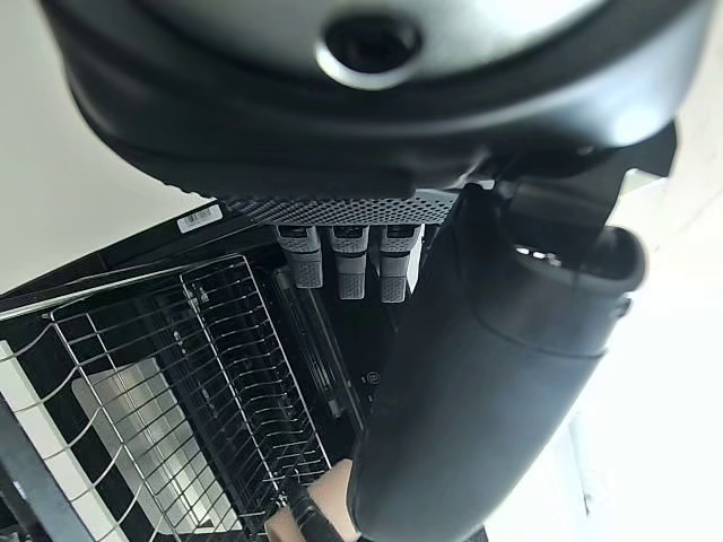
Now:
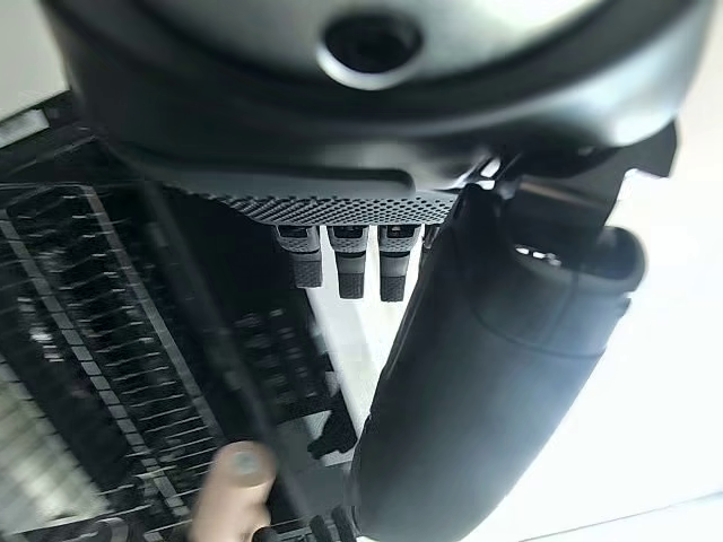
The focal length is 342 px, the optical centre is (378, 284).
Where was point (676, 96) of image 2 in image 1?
on the gripper
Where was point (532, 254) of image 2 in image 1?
on the gripper
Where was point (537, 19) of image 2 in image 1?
on the gripper
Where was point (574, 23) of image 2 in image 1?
on the gripper
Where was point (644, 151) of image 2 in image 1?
on the gripper
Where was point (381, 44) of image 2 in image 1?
on the gripper
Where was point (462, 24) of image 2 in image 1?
on the gripper
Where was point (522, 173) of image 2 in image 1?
on the gripper
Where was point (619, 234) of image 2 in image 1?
on the gripper
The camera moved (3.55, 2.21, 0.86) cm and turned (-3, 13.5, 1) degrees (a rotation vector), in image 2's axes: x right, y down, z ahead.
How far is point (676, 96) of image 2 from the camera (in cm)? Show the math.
In image 1: it moves with the camera, so can't triangulate
Depth by eye: about 4.7 cm
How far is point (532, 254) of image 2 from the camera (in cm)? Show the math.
In image 1: it moves with the camera, so can't triangulate
Depth by eye: about 5.3 cm
